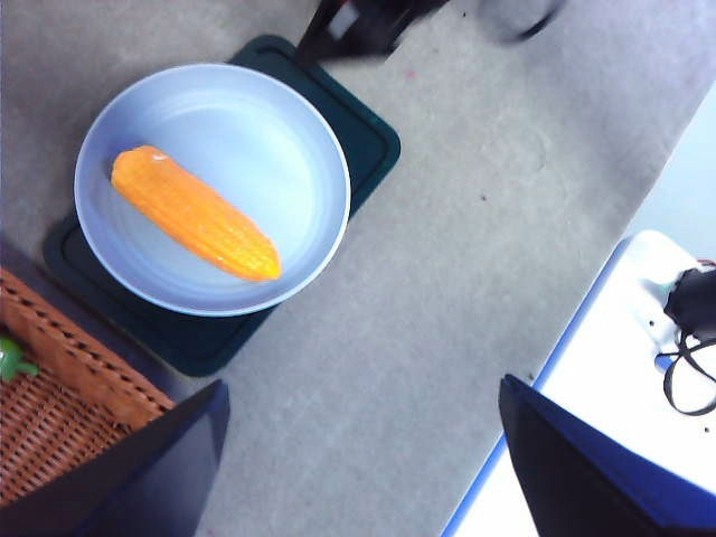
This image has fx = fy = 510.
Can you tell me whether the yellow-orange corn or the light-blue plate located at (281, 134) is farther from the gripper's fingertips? The light-blue plate
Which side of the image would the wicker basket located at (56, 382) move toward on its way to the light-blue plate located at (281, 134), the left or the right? Right
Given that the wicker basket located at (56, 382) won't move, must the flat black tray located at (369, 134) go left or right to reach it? Left
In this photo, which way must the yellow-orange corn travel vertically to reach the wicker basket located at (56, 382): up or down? Down
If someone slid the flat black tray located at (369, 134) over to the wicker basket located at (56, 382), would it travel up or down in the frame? Down
